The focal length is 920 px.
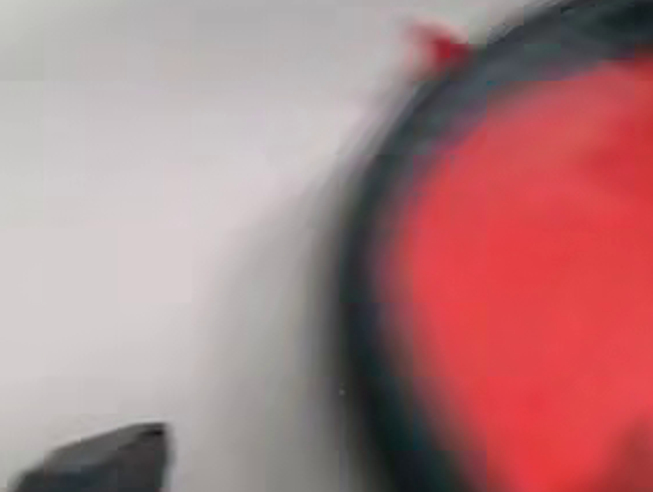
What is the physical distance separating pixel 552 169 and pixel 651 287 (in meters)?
0.026

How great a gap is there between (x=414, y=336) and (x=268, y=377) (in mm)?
22

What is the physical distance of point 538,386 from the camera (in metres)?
0.115

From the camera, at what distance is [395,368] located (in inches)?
4.49

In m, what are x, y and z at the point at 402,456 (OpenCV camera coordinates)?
(0.009, 0.025, 0.107)

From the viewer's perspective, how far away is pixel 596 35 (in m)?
0.173

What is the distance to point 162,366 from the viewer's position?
125 millimetres

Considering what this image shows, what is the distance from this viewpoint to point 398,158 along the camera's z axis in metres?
0.144

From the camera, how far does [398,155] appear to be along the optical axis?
145 millimetres

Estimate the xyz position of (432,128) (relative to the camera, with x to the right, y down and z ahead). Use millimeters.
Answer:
(17, -19, 150)

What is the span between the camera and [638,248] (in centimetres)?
13.7

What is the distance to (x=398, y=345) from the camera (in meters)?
0.117

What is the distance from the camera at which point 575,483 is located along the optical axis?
0.105 m

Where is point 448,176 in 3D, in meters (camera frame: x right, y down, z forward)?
(0.019, -0.010, 0.142)
